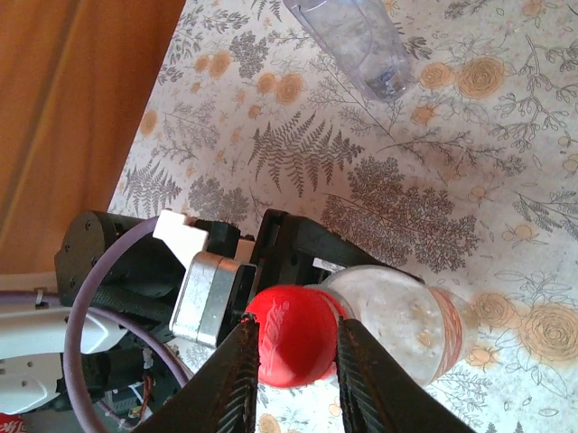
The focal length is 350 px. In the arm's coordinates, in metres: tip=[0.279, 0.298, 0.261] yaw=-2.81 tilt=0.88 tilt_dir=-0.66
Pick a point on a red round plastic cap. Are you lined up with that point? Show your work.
Red round plastic cap: pixel (295, 317)
Where the gripper would land if lowered vertically: (305, 336)
Gap right in the picture ≈ -0.002 m
Gap up in the picture ≈ 0.005 m
Picture right, in the arm's axes = (cos(yaw), sin(yaw)) = (cos(-2.81), sin(-2.81)) = (-0.946, -0.326)
Picture up, in the arm's axes = (-sin(yaw), cos(yaw)) = (0.326, -0.946)
Move = gap right × picture right + gap up × picture up = -0.002 × (-0.946, -0.326) + 0.005 × (0.326, -0.946) = (0.004, -0.004) m
Target = tip + move = (0.279, 0.298) + (0.004, -0.004) = (0.283, 0.294) m
Distance to move = √(0.004² + (-0.004)²) = 0.006 m
Lined up (within 0.02 m)? 0.006 < 0.02, so yes
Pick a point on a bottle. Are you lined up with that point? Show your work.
Bottle: pixel (354, 31)
Where the gripper would land if lowered vertically: (305, 336)
Gap right in the picture ≈ -0.028 m (measured in the arm's xy plane; from this camera angle, the point appears right of the landing spot)
Gap up in the picture ≈ 0.206 m
Picture right, in the arm's axes = (cos(yaw), sin(yaw)) = (cos(-2.81), sin(-2.81)) = (-0.946, -0.326)
Picture up, in the arm's axes = (-sin(yaw), cos(yaw)) = (0.326, -0.946)
Move = gap right × picture right + gap up × picture up = -0.028 × (-0.946, -0.326) + 0.206 × (0.326, -0.946) = (0.094, -0.186) m
Target = tip + move = (0.279, 0.298) + (0.094, -0.186) = (0.373, 0.112) m
Distance to move = √(0.094² + (-0.186)²) = 0.208 m
Lined up (within 0.02 m)? 0.208 ≥ 0.02, so no
